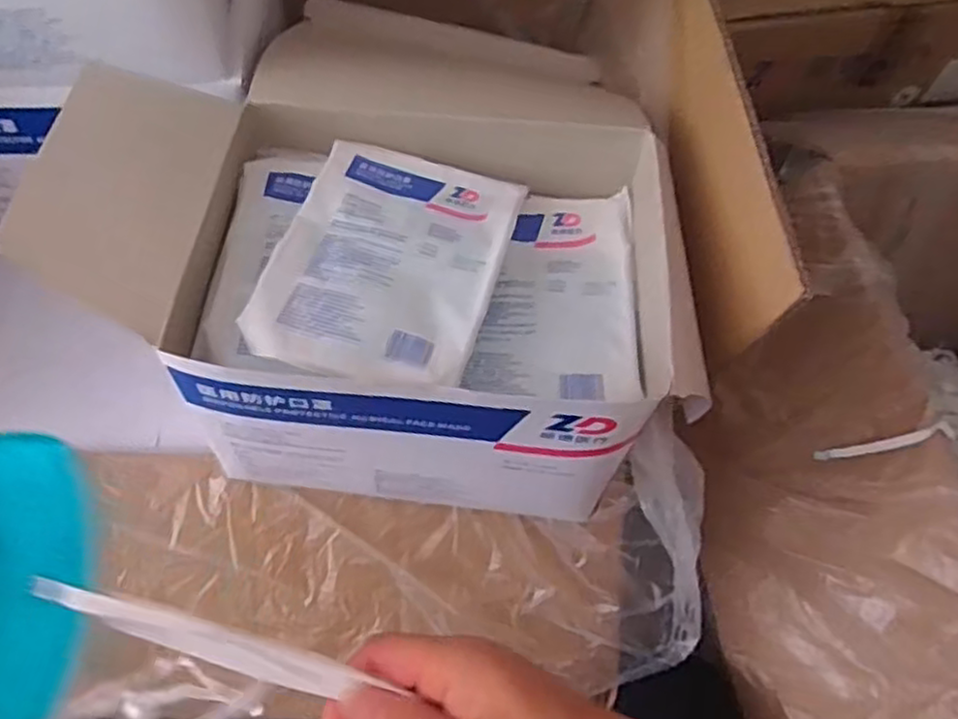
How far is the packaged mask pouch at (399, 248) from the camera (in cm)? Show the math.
Endpoints: (412, 155), (335, 376)
Actual size ≈ 14.0 cm
Apparent size = √((412 - 335)² + (376 - 155)²) = 234 px
Focal length ≈ 710 px
Depth = focal length × actual size / apparent size = 710 × 14.0 / 234 = 42.5 cm
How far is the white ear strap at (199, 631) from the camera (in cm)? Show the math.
Endpoints: (35, 578), (415, 696)
Actual size ≈ 14.6 cm
Apparent size = √((415 - 35)² + (696 - 578)²) = 398 px
Depth = focal length × actual size / apparent size = 710 × 14.6 / 398 = 26.0 cm
